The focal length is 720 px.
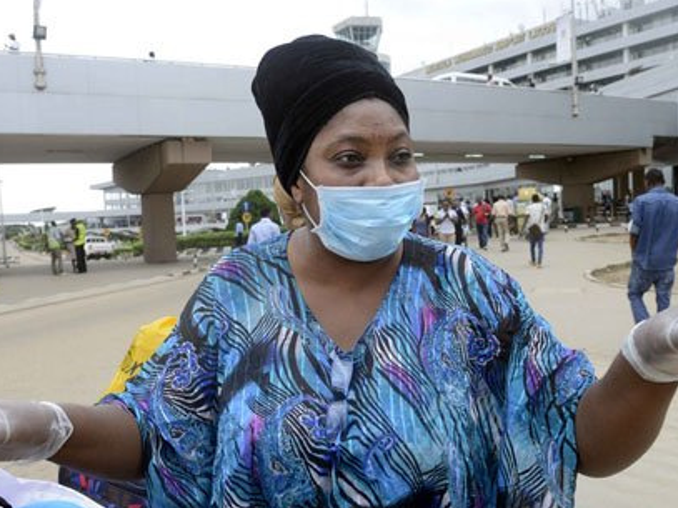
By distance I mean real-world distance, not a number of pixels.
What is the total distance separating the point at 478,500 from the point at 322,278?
1.87ft

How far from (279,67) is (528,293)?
33.9ft

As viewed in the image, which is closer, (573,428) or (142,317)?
(573,428)

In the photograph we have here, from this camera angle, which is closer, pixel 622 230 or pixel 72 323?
pixel 72 323

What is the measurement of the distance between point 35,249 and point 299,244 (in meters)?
54.4

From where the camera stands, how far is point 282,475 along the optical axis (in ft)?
4.52

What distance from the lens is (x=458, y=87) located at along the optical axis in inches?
1017

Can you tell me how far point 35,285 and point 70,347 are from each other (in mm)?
10581

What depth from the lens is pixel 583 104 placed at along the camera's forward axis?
29757mm

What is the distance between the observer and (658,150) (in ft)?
127

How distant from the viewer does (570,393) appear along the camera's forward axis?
56.5 inches

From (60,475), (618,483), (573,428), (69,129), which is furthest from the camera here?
(69,129)

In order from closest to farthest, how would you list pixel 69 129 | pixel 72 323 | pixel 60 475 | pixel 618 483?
pixel 60 475
pixel 618 483
pixel 72 323
pixel 69 129

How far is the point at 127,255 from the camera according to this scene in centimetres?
3335

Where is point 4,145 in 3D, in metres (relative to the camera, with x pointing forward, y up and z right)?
(20.77, 3.13, -9.68)

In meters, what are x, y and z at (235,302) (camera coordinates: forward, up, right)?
(1.57, -0.11, -0.23)

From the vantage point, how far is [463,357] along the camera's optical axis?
4.78 ft

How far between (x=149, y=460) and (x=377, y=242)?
26.8 inches

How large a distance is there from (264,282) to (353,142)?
0.37 m

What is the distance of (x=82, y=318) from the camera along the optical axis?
1132cm

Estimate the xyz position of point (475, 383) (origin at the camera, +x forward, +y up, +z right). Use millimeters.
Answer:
(1452, -262, 275)

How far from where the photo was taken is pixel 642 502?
3.53 metres
